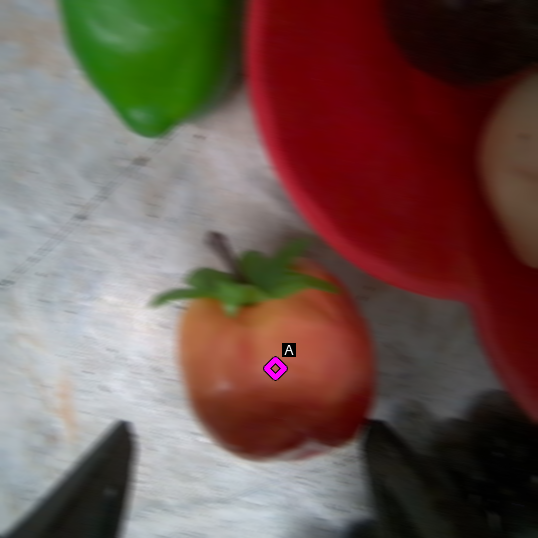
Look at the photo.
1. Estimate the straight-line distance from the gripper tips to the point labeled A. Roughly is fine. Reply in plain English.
3 centimeters.
